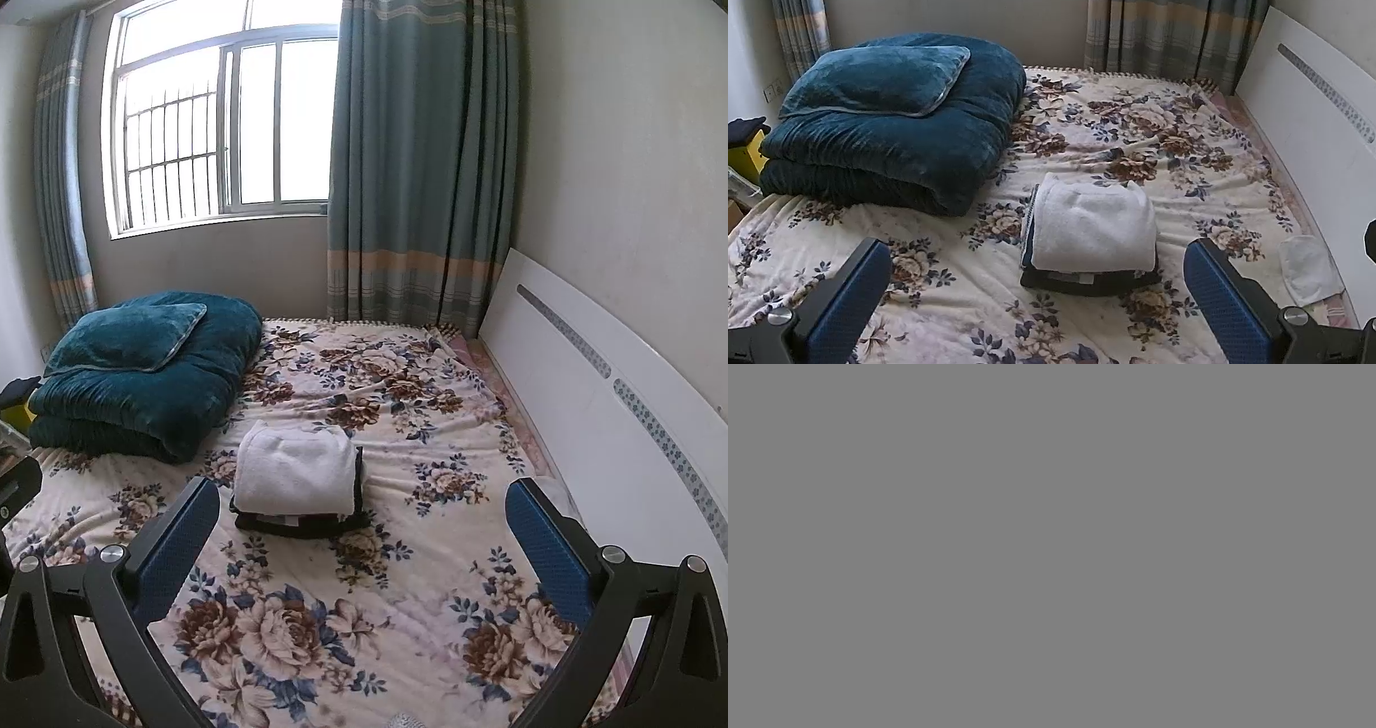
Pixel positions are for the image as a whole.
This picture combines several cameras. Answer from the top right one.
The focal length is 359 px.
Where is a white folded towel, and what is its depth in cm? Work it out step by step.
Position in the image: (1094, 227)
Opposite edges: (1034, 222), (1155, 224)
Size in the image = sqrt((1155 - 1034)^2 + (224 - 222)^2) = 121 px
Actual size ≈ 23.9 cm
Distance from the camera = focal length * actual size / size in the image = 359 * 23.9 / 121 = 70.9 cm
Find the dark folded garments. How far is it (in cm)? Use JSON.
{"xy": [1088, 279], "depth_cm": 66.9}
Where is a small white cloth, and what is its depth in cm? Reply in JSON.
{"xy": [1313, 268], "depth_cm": 68.7}
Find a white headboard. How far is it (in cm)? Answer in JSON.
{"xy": [1325, 148], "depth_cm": 92.7}
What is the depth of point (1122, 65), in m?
1.655
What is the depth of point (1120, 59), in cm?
164.4
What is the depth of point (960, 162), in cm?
81.9
